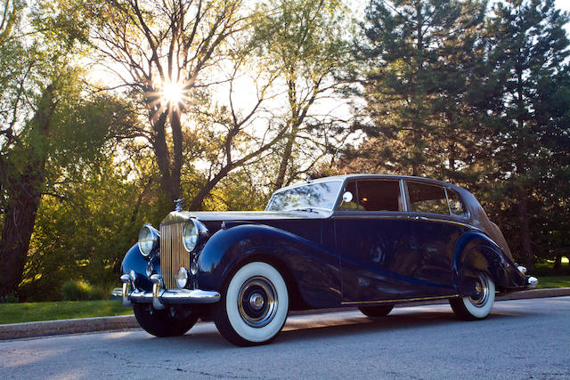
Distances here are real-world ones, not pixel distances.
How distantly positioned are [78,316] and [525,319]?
6.45 meters

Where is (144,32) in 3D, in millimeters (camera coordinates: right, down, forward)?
(-5080, -5709, 20250)

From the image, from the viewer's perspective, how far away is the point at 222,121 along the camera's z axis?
2008 cm

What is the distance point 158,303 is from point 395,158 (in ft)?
65.7

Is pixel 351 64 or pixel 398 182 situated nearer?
pixel 398 182

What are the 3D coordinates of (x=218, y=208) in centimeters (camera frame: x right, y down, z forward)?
(-253, 71, 2131)

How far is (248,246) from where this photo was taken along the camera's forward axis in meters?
5.18

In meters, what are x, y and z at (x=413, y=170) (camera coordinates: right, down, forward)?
(5.60, -0.85, 24.34)

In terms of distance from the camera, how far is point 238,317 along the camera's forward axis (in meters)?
5.12

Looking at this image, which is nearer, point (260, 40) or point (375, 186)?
point (375, 186)

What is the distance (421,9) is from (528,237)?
1293 centimetres

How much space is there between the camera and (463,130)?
84.9 feet

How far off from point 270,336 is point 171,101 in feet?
50.9

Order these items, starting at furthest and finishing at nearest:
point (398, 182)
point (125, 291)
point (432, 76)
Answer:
point (432, 76), point (398, 182), point (125, 291)

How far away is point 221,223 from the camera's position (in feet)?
18.5

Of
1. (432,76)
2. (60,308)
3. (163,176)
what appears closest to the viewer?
(60,308)

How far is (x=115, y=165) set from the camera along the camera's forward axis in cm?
1922

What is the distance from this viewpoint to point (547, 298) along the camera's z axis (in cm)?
1262

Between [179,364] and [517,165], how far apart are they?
88.0 ft

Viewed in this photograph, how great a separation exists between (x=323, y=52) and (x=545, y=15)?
55.8 ft

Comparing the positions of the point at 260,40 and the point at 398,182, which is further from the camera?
the point at 260,40

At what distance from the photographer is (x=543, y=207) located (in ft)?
95.1

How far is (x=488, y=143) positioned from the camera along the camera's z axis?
27.8 meters
